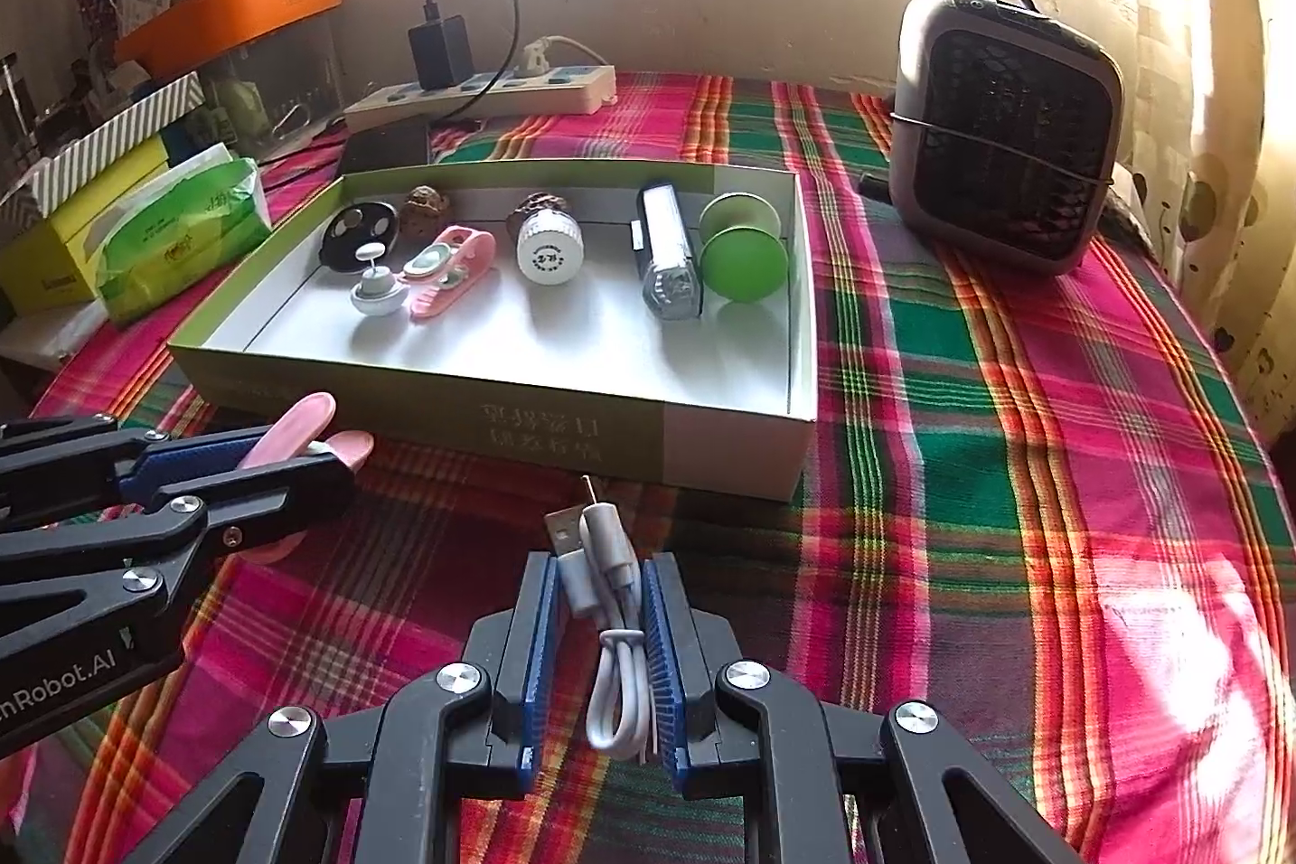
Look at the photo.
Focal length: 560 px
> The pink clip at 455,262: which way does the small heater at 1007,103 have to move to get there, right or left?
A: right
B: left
B
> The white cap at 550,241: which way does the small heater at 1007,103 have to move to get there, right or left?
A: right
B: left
B
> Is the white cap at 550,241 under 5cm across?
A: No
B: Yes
B
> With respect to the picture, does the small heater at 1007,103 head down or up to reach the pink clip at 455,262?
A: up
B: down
B
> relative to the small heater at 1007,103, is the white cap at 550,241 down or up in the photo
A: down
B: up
A
